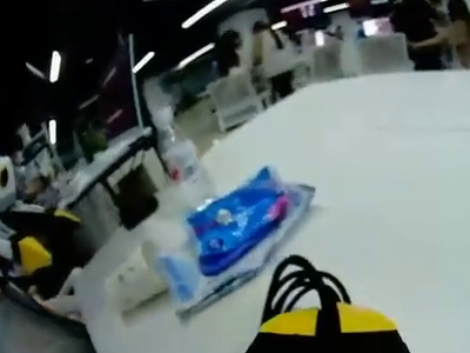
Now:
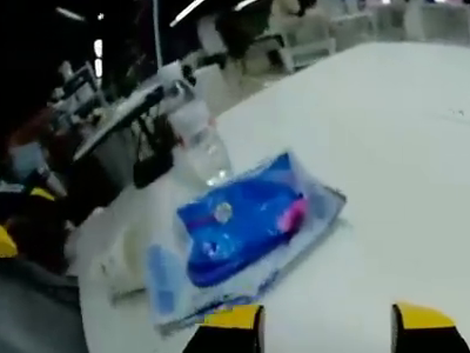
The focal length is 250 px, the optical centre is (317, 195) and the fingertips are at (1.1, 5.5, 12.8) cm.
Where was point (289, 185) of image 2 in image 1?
[272, 188]
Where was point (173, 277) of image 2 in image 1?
[187, 273]
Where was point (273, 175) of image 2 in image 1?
[258, 184]
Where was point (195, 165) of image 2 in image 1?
[188, 194]
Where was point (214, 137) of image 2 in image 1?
[202, 170]
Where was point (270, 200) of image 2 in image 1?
[258, 202]
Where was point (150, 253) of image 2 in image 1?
[163, 261]
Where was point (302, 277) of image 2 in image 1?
[292, 249]
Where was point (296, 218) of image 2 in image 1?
[282, 207]
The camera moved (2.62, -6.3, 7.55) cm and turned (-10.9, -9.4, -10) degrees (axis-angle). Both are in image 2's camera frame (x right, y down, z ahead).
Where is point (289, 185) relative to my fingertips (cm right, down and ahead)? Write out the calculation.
In image 1: (272, 188)
Lens distortion: small
Corrected for the turn = (272, 188) rotated by (10.9, 9.4, 10) degrees = (319, 136)
Parallax in y = 136 - 185 = -49 px
Pixels from centre = 136 - 195 = -59 px
Depth = (focal length * move down - pixels from centre * move ahead) / parallax = (250 * (-6.3) - (-59) * 7.55) / (-49) = (-1575 - (-445.45)) / (-49) = -1129.55 / (-49) = 23.1 cm
Right of the camera = (x - centre x) * depth / focal length = (289 - 317) * 23.1 / 250 = -2.6 cm
Down from the camera = (y - centre y) * depth / focal length = (185 - 195) * 23.1 / 250 = -0.9 cm
From the fingertips = (right, down, depth) - fingertips = (-2.6, -0.9, 23.1) - (1.1, 5.5, 12.8) = (-3.7, -6.4, 10.3) cm
If I closed now, would that point be between the fingertips? no
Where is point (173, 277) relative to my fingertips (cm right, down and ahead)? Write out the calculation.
In image 1: (187, 273)
Lens distortion: too large to triangulate
Depth: about 20.4 cm
Right of the camera: about -14.0 cm
Down from the camera: about 7.9 cm
From the fingertips = (right, down, depth) - fingertips = (-14.0, 7.9, 20.4) - (1.1, 5.5, 12.8) = (-15.1, 2.4, 7.6) cm
If I closed now, would that point be between the fingertips? no
